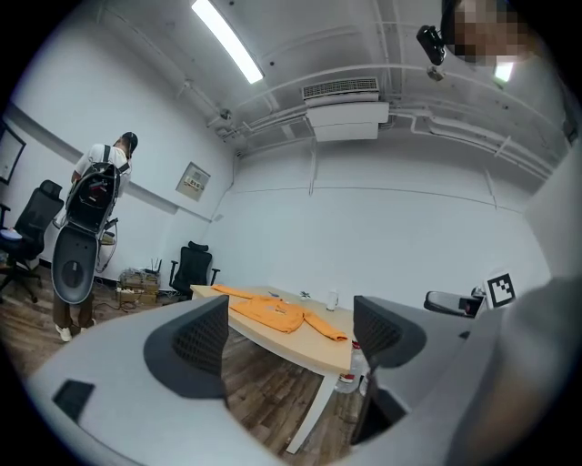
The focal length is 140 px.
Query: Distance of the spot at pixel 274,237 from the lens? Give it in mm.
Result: Somewhere near 1810 millimetres.
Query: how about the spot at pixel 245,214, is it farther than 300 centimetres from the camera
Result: no
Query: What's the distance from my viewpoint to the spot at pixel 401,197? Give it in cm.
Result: Estimated at 132.3 centimetres.
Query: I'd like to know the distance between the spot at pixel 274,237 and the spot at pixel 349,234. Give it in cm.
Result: Estimated: 94.7 centimetres.
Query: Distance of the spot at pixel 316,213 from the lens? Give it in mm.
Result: 1680 millimetres from the camera.
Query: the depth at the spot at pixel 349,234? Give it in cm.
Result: It's about 144.9 centimetres away.
